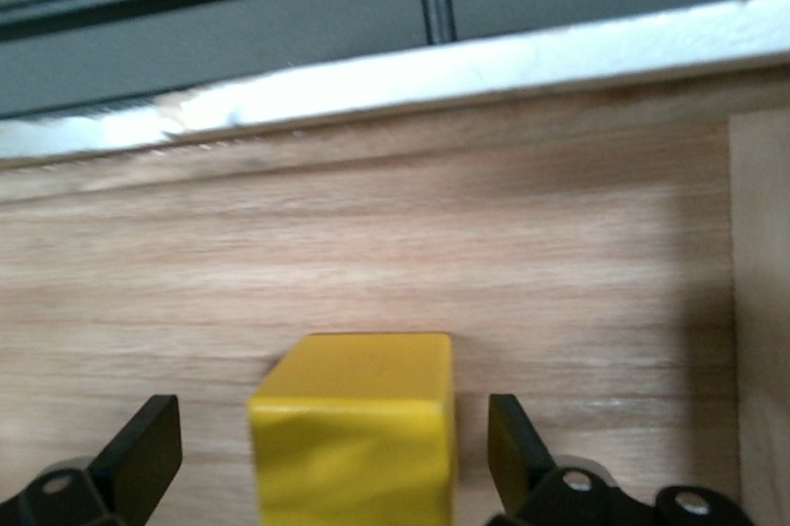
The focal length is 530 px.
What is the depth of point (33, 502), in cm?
10.0
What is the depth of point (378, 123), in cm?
11.6
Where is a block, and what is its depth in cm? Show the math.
Pixel: (352, 415)
Opposite edges: (253, 442), (454, 442)
Size in the image = 454 - 253 = 201 px
True size: about 4.8 cm
Depth = focal length * true size / size in the image = 530 * 4.8 / 201 = 12.7 cm
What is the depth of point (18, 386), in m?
0.20
